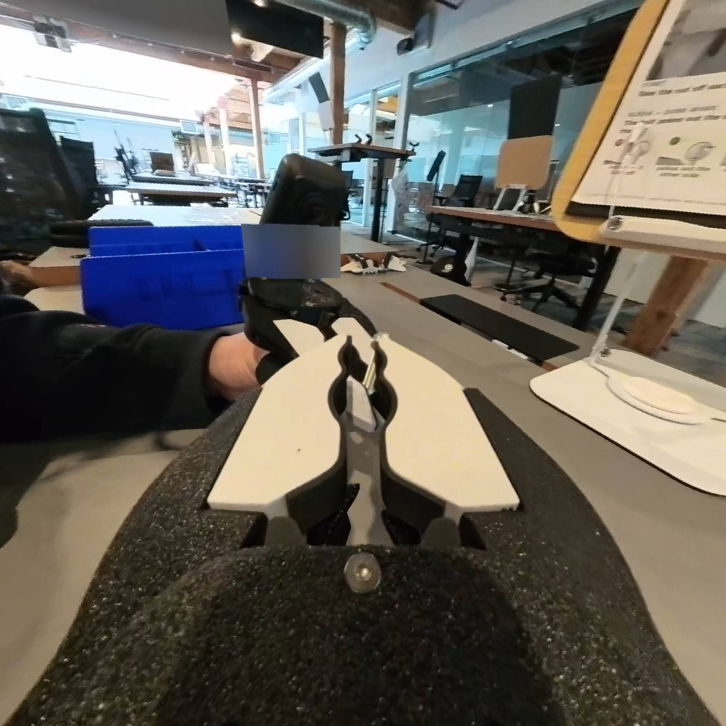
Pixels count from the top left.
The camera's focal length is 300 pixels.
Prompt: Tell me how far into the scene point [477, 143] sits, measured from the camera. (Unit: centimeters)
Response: Approximately 420 centimeters.

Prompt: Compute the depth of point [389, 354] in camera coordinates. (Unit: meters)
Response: Approximately 0.11 meters.

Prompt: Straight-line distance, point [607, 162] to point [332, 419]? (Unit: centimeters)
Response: Approximately 40 centimeters.

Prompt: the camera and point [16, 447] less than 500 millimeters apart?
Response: Yes.

